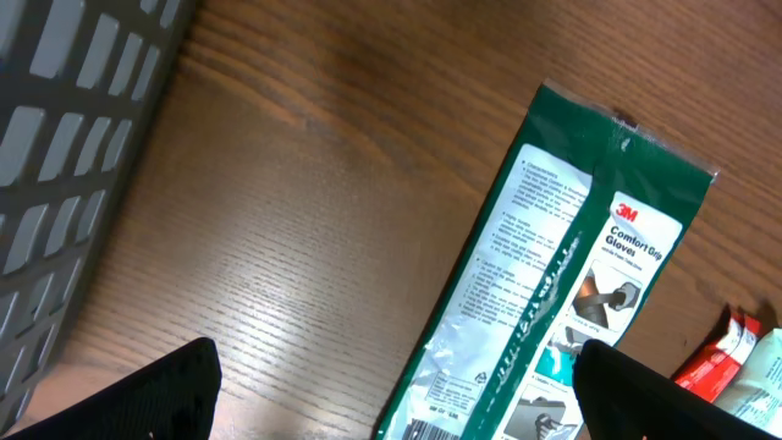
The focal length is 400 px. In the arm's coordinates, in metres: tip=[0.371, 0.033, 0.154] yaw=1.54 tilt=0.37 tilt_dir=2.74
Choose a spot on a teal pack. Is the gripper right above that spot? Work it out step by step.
Teal pack: at (595, 196)
Spot straight below the gripper: (357, 246)
Gap right in the image ≈ 0.153 m
Gap up in the image ≈ 0.034 m
Image right, in the arm's axes = (cos(yaw), sin(yaw)) = (cos(1.54), sin(1.54)) = (0.031, 1.000)
Image up, in the arm's axes = (-sin(yaw), cos(yaw)) = (-1.000, 0.031)
Move = gap right × image right + gap up × image up = 0.153 × (0.031, 1.000) + 0.034 × (-1.000, 0.031) = (-0.029, 0.154) m
New position = tip + move = (0.371, 0.033) + (-0.029, 0.154) = (0.342, 0.187) m
Length of the move = √((-0.029)² + 0.154²) = 0.157 m
Lined up (within 0.02 m)? 0.157 ≥ 0.02, so no
